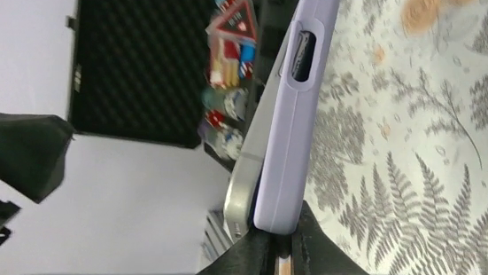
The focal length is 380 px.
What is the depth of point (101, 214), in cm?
69.1
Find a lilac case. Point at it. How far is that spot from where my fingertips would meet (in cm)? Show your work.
Where the fingertips would meet: at (284, 208), depth ≈ 14.9 cm
Lilac case: at (313, 21), depth ≈ 12.0 cm
Ahead = object depth - fingertip depth = 12.0 - 14.9 = -2.9 cm
Right of the fingertips ≈ 0.9 cm
Down from the fingertips ≈ -6.2 cm
Total distance = sqrt(ahead^2 + right^2 + down^2) = sqrt((-2.9)^2 + 0.9^2 + (-6.2)^2) = 6.9 cm
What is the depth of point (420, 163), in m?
0.27
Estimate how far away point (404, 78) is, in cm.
29.2
